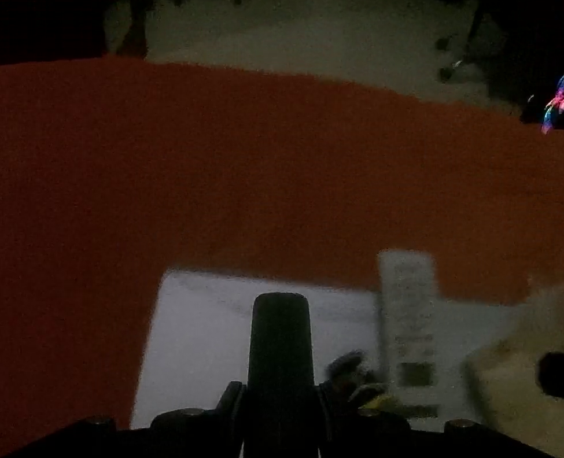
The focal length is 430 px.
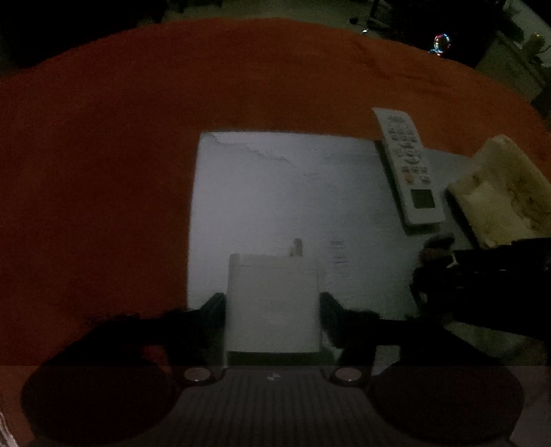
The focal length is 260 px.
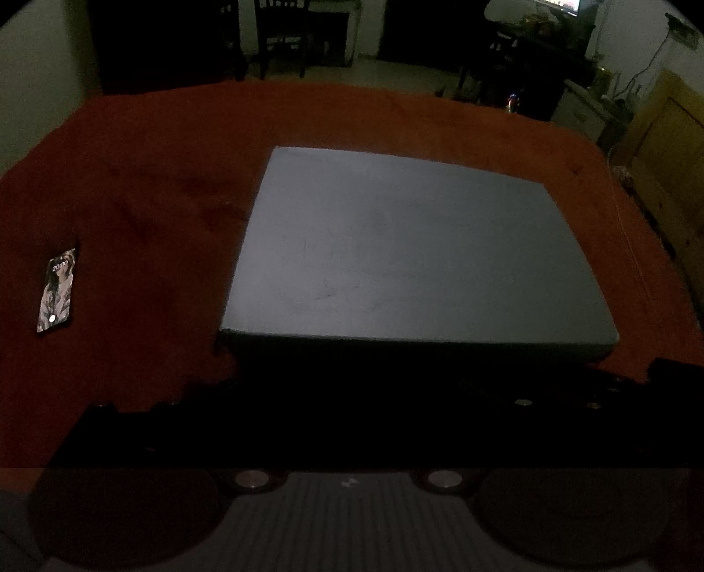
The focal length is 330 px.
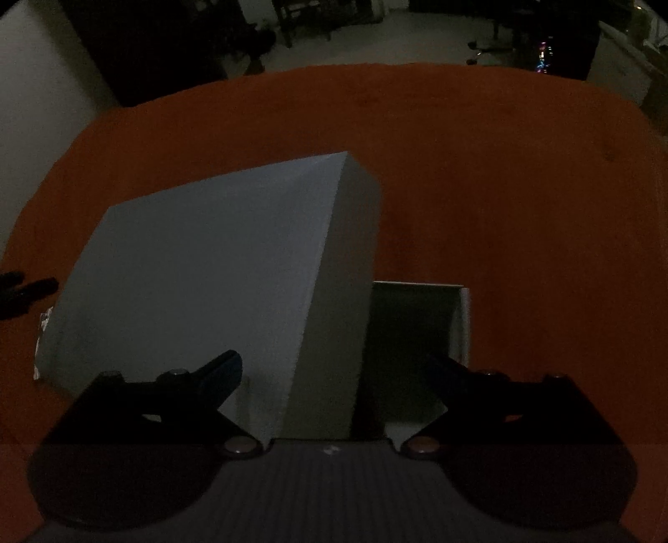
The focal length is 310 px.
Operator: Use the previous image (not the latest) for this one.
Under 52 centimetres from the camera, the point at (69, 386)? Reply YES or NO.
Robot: YES
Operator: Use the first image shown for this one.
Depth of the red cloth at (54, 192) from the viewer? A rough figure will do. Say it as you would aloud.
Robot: forty-four centimetres
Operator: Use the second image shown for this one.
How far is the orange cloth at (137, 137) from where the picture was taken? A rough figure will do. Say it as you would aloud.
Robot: twenty-six centimetres
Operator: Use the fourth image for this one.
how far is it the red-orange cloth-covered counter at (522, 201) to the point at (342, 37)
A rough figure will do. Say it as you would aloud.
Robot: two hundred twenty-seven centimetres
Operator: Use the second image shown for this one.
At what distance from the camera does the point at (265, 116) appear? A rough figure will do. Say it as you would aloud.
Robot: twenty-nine centimetres
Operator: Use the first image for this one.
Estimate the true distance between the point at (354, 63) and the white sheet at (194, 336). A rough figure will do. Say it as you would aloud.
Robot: one hundred sixty-six centimetres
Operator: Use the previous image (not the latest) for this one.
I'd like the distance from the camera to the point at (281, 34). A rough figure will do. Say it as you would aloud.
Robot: one hundred ninety-four centimetres
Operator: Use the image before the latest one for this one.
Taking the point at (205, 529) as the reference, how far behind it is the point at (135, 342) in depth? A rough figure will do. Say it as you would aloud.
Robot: thirty centimetres
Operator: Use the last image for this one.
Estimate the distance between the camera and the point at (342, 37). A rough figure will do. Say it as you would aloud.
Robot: one hundred eighty-one centimetres
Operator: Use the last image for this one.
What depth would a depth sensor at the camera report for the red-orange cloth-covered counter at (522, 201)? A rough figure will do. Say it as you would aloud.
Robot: thirty-nine centimetres
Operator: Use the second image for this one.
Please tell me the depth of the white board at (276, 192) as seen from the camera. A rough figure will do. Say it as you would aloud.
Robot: twenty-one centimetres
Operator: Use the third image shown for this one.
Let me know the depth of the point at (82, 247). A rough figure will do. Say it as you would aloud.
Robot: forty-one centimetres
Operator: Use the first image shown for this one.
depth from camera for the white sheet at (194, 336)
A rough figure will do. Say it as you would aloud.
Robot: thirty-one centimetres
